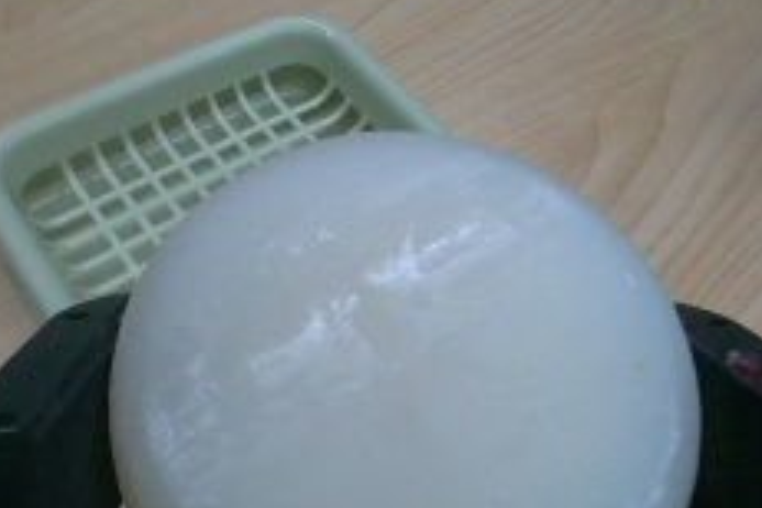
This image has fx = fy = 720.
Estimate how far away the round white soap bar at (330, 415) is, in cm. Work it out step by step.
True span ≈ 6.1 cm
Edge pixels: (113, 415), (697, 415)
Apparent span = 697 - 113 = 584 px
Distance = focal length · true span / apparent span = 720 · 6.1 / 584 = 7.5 cm
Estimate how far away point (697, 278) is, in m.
0.230
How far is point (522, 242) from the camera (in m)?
0.077
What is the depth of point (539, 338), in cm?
7.3
